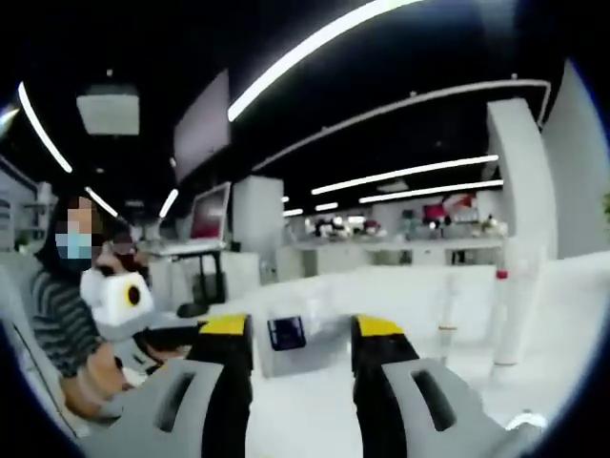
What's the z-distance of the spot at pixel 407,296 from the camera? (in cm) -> Depth: 54 cm.
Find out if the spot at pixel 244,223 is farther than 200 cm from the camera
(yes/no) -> yes
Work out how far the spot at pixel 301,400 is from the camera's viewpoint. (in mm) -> 181 mm or so.
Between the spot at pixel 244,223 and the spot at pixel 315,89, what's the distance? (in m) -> The distance is about 3.45 m.
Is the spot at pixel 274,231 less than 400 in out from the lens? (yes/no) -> yes
